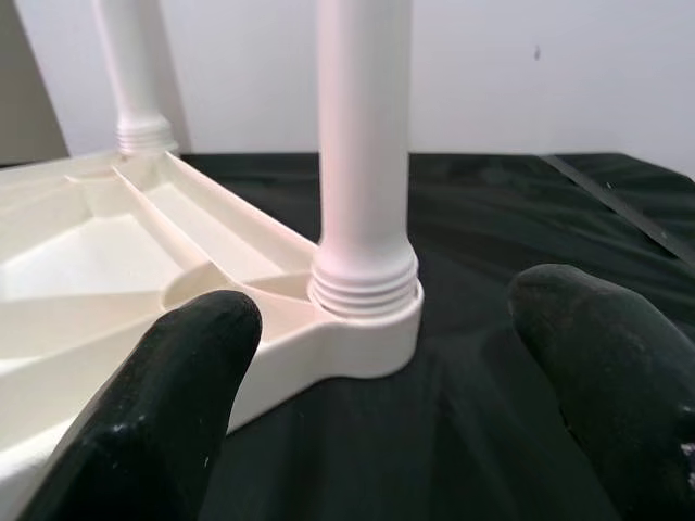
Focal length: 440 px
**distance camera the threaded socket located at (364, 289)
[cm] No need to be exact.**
Approximately 19 cm.

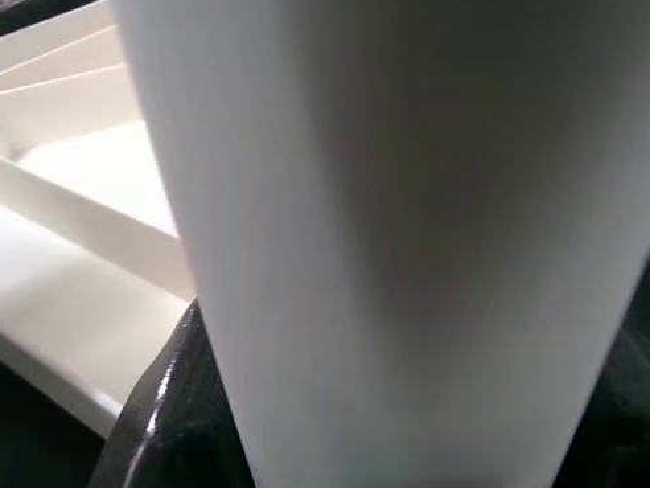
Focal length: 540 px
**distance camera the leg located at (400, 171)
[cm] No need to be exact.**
Approximately 5 cm.

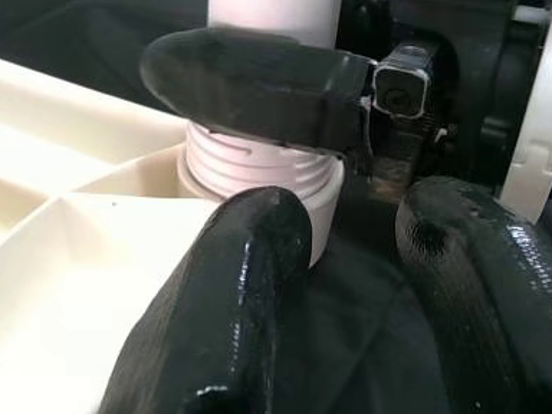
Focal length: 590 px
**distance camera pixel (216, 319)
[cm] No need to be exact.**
Approximately 6 cm.

